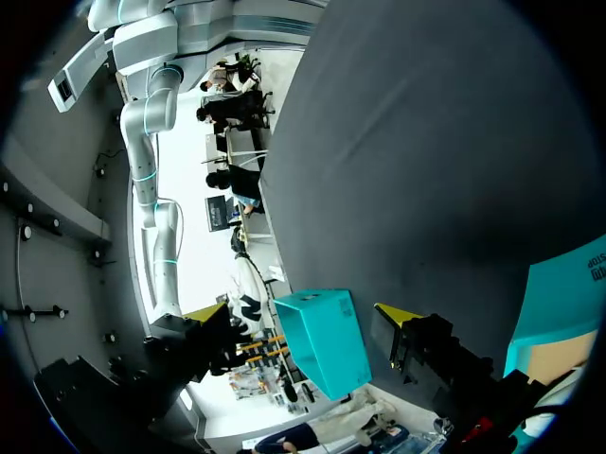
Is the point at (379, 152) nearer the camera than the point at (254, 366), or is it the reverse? The point at (379, 152).
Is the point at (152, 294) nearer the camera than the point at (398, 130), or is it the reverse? The point at (398, 130).
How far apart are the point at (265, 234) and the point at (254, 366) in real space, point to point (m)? 2.05 metres.
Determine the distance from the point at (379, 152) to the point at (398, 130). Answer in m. 0.06 metres.
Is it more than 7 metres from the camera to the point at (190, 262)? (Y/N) N.
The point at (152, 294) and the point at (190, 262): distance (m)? 0.89 metres.
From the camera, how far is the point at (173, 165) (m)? 3.07 metres.
